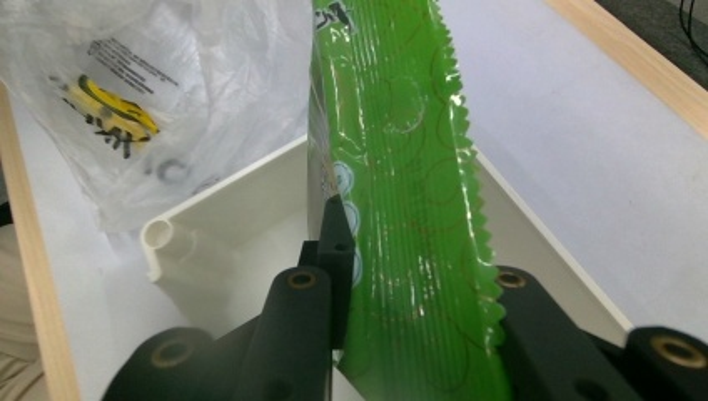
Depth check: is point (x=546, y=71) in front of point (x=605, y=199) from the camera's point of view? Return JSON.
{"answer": false}
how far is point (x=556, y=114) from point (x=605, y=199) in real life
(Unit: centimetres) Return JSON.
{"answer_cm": 7.9}
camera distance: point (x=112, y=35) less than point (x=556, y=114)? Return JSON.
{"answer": false}
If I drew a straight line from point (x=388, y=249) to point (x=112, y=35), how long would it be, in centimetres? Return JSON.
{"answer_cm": 43.3}
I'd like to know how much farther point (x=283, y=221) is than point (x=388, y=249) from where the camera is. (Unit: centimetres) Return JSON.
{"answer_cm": 20.5}
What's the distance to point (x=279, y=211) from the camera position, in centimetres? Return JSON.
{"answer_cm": 26.9}
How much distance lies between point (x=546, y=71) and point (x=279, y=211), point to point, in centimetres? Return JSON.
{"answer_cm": 26.0}
